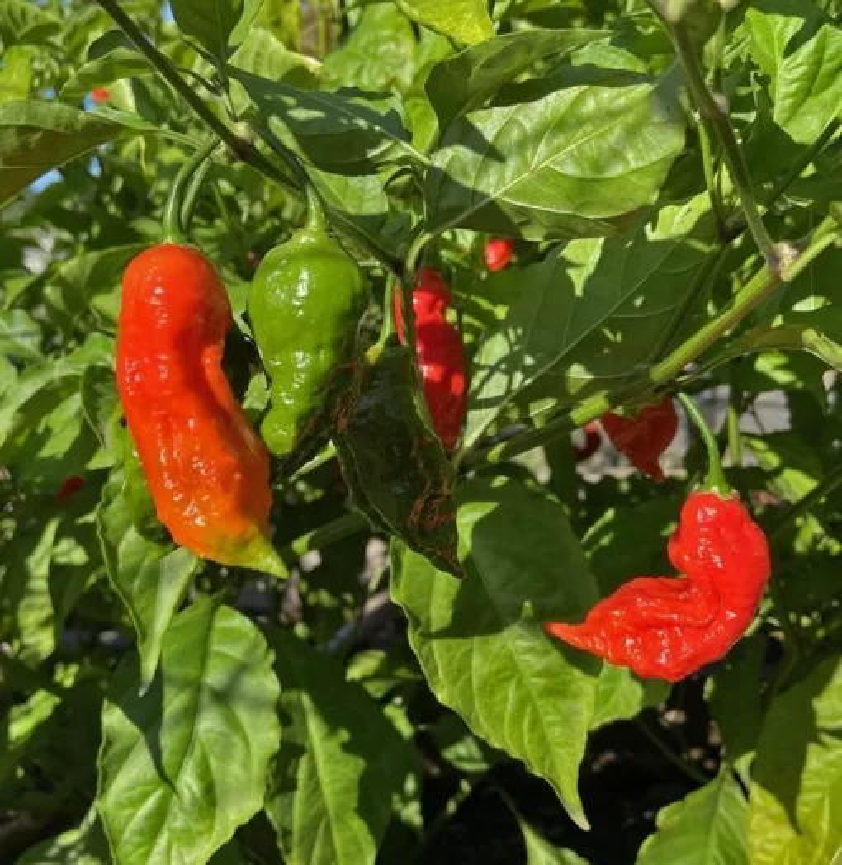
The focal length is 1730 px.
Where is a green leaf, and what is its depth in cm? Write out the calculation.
Position in the image: (507, 631)
Opposite edges: (474, 482), (580, 822)
Apparent size = √((580 − 474)² + (822 − 482)²) = 356 px
True size ≈ 9.1 cm
Distance = focal length × true size / apparent size = 1730 × 9.1 / 356 = 44.2 cm
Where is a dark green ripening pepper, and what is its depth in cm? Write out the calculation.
Position in the image: (306, 335)
Opposite edges: (289, 471), (312, 193)
Apparent size = √((312 − 289)² + (471 − 193)²) = 279 px
True size ≈ 5.6 cm
Distance = focal length × true size / apparent size = 1730 × 5.6 / 279 = 34.7 cm
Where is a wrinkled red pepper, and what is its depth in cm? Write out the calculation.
Position in the image: (684, 601)
Opposite edges: (608, 661), (760, 529)
Apparent size = √((760 − 608)² + (661 − 529)²) = 201 px
True size ≈ 4.8 cm
Distance = focal length × true size / apparent size = 1730 × 4.8 / 201 = 41.3 cm
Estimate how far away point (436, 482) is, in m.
0.388
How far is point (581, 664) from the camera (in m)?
0.436
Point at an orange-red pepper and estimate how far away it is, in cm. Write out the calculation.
Position in the image: (190, 408)
Opposite edges: (151, 250), (230, 563)
Apparent size = √((230 − 151)² + (563 − 250)²) = 323 px
True size ≈ 6.7 cm
Distance = focal length × true size / apparent size = 1730 × 6.7 / 323 = 35.9 cm
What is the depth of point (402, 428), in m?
0.380
